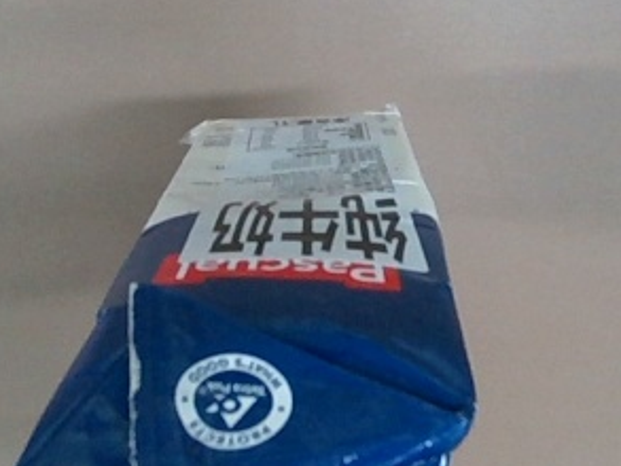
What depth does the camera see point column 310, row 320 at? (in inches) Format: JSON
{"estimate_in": 5.9}

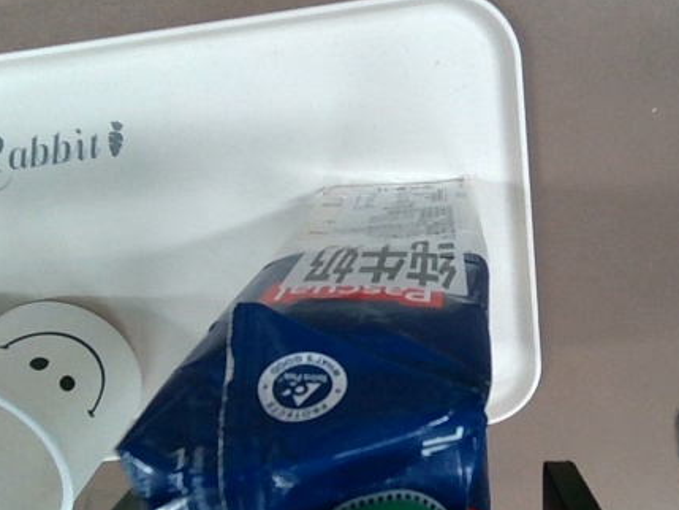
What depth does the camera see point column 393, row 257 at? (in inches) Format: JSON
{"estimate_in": 6.8}

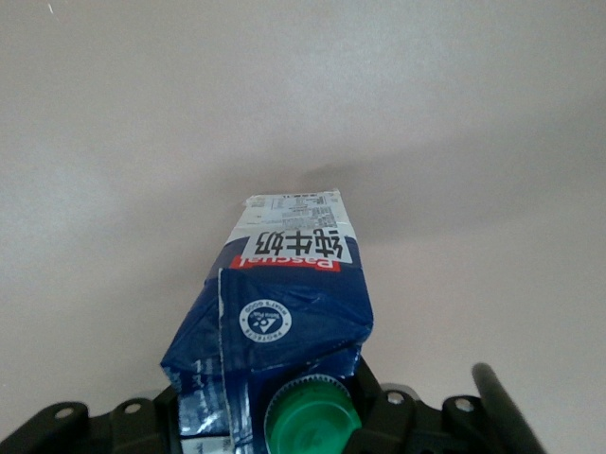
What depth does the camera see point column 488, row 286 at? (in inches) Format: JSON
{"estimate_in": 14.8}

